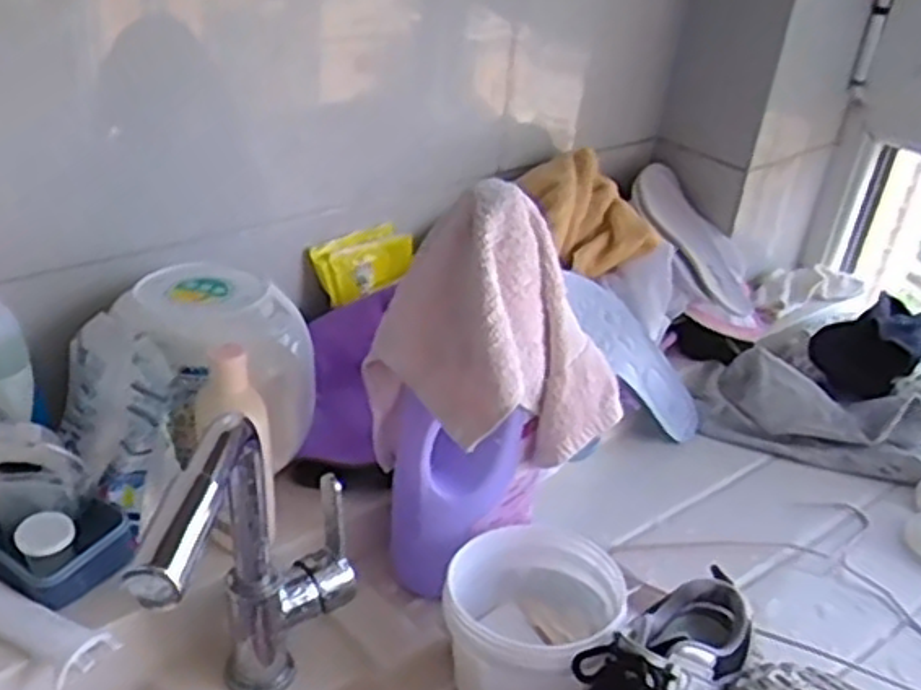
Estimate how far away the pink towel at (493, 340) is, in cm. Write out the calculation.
Endpoints: (480, 181), (480, 443)
Actual span ~ 18.0 cm
Span in pixels = 443 - 181 = 262 px
Focal length ~ 930 px
Distance = focal length * actual span / span in pixels = 930 * 18.0 / 262 = 63.9 cm
